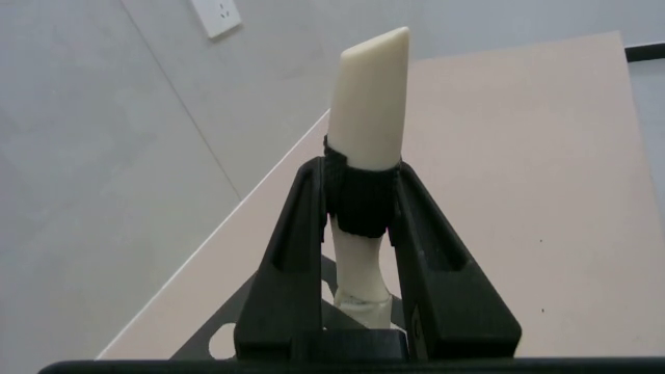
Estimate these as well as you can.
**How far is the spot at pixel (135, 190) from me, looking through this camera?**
49.0 cm.

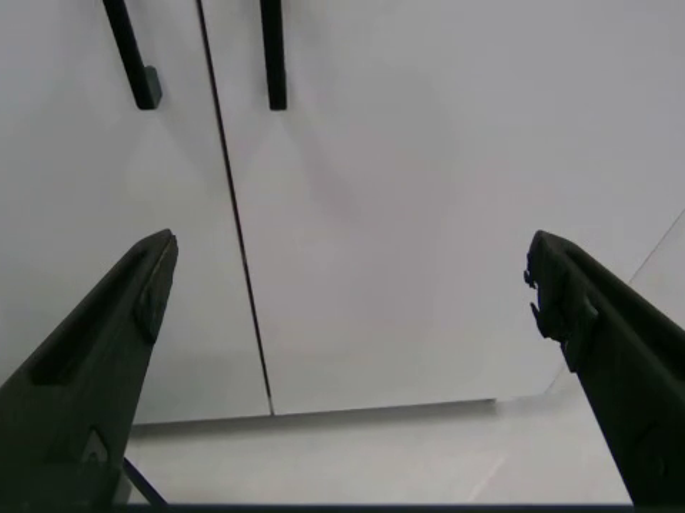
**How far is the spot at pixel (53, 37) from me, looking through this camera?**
25.2 cm.

